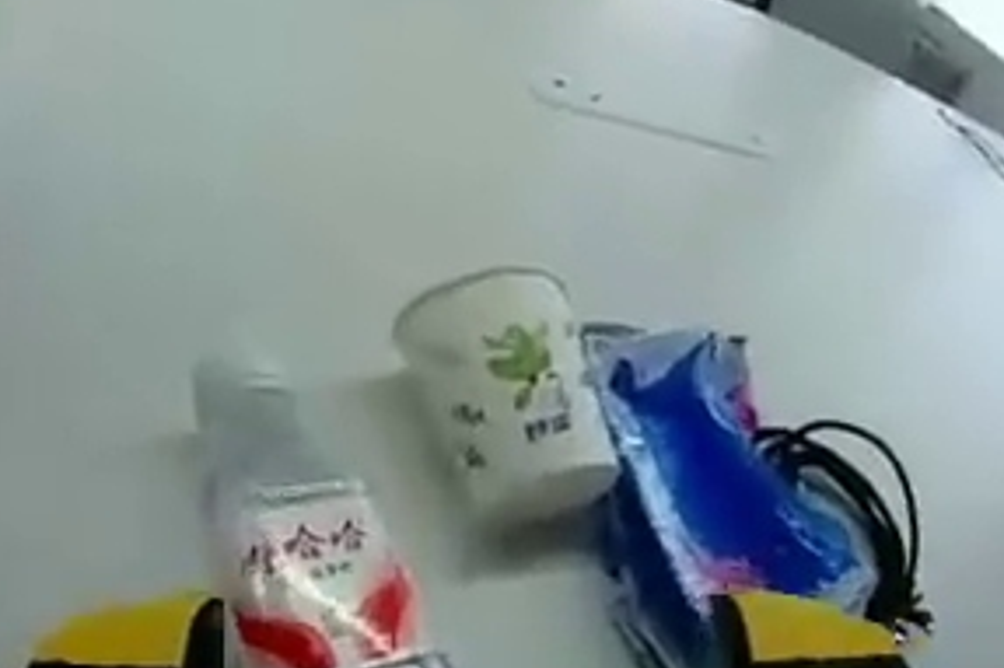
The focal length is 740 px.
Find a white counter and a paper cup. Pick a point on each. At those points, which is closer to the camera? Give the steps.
White counter: pixel (204, 113), depth ≈ 39.6 cm
Paper cup: pixel (508, 386), depth ≈ 24.8 cm
Compare the depths: 24.8 < 39.6
Answer: paper cup
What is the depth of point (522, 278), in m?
0.273
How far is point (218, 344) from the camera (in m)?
0.284
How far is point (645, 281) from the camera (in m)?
0.428
